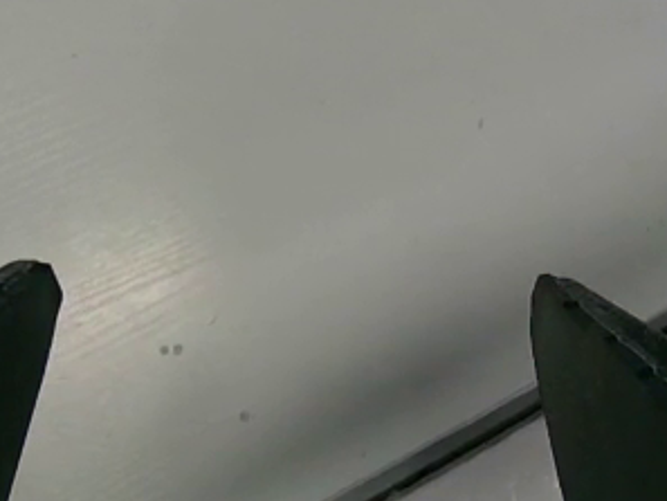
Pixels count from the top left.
**Question:** How far away from the viewer does point (614, 358) sit?
1: 5.2 cm
2: 15.5 cm
3: 7.5 cm
4: 10.7 cm
**Answer:** 4

**Question:** Identify the one closer to the camera: point (28, 340) or point (43, 16).
1: point (28, 340)
2: point (43, 16)
**Answer:** 1

**Question:** Estimate how far from the lens point (472, 41) is.
1: 39.2 cm
2: 64.8 cm
**Answer:** 1

**Question:** how far is point (43, 16) from point (472, 41) in real life
1: 18.8 cm
2: 11.0 cm
**Answer:** 1

**Question:** Depth reading at point (638, 10)?
1: 26.6 cm
2: 40.3 cm
**Answer:** 2

